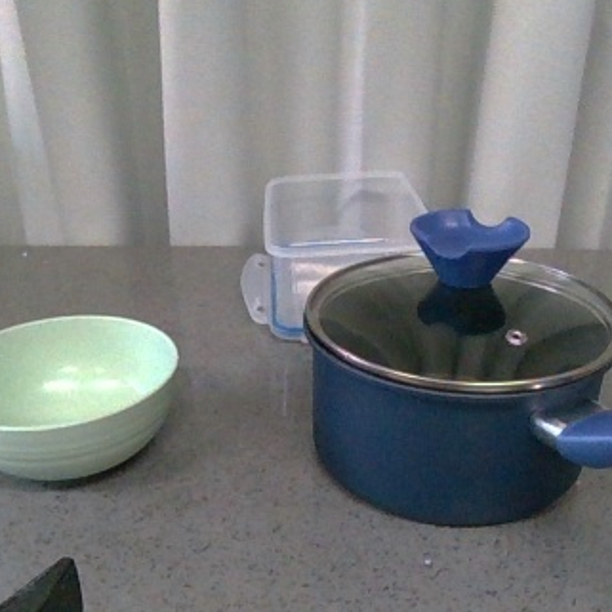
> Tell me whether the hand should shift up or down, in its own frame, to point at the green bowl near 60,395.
down
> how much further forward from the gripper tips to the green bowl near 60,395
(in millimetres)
about 351 mm
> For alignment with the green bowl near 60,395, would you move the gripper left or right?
left
